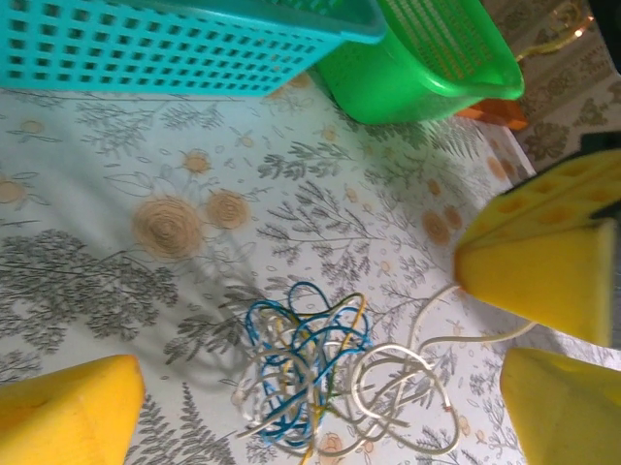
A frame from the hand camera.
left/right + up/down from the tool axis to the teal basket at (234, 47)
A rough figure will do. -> left: 49 millimeters, up: 74 millimeters
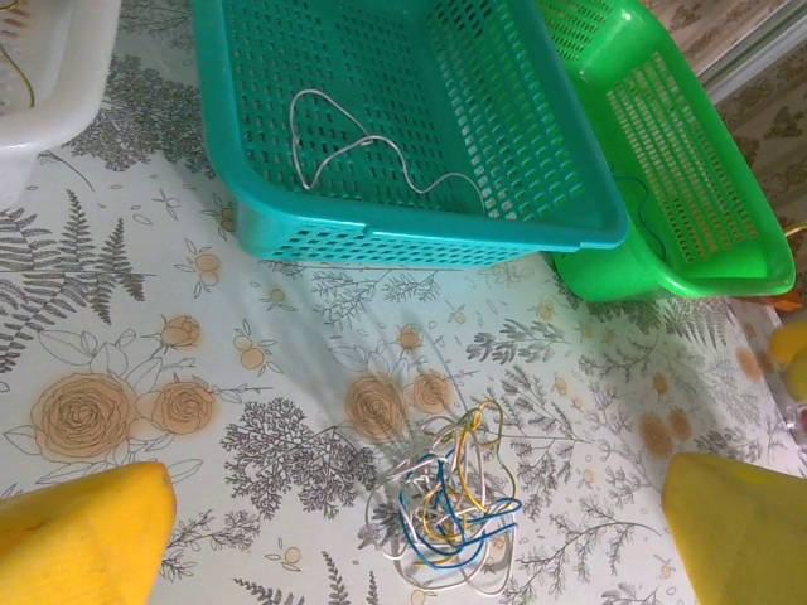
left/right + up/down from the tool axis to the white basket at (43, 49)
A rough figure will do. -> left: 208 millimeters, up: 81 millimeters
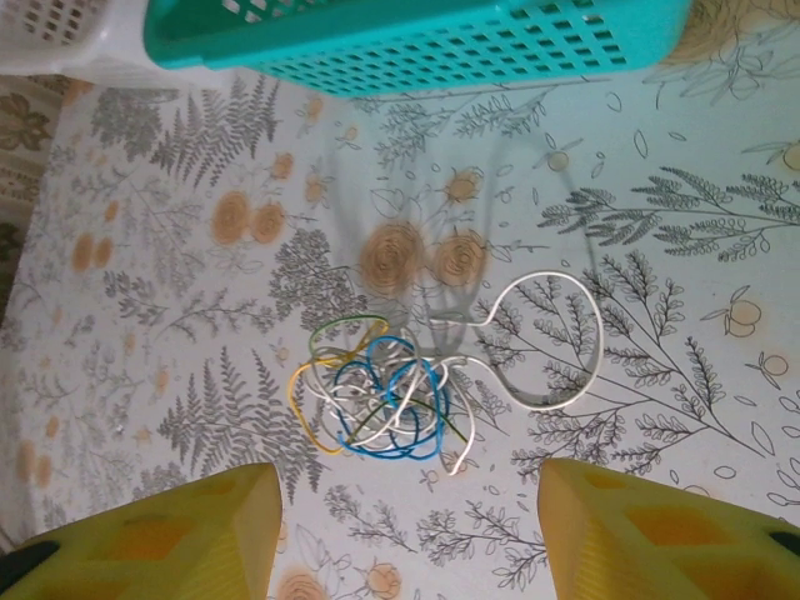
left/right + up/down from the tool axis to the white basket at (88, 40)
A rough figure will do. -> left: 177 millimeters, up: 89 millimeters
